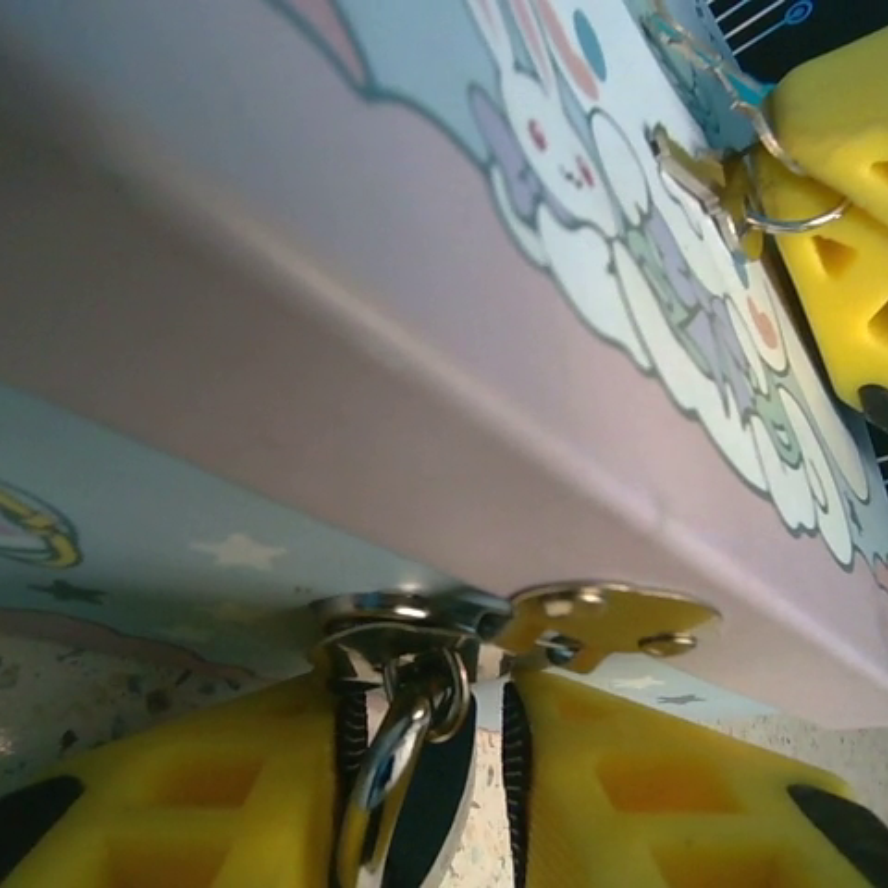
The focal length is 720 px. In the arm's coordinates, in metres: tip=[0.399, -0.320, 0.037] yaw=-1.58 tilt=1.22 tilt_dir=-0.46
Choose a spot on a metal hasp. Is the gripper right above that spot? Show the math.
Metal hasp: at (600, 620)
Where the gripper would land: (431, 707)
Offset right in the image ≈ -0.014 m, after correcting for the viewing angle (in raw pixels, the point is right of the landing spot)
Offset up in the image ≈ 0.002 m
Image right, in the arm's axes = (cos(yaw), sin(yaw)) = (cos(-1.58), sin(-1.58)) = (-0.009, -1.000)
Image up, in the arm's axes = (-sin(yaw), cos(yaw)) = (1.000, -0.009)
Move = offset right · image right + offset up · image up = -0.014 · (-0.009, -1.000) + 0.002 · (1.000, -0.009) = (0.002, 0.014) m
Target = tip + move = (0.399, -0.320) + (0.002, 0.014) = (0.401, -0.306) m
Length of the move = √(0.002² + 0.014²) = 0.014 m
Lined up (within 0.02 m)? 0.014 < 0.02, so yes
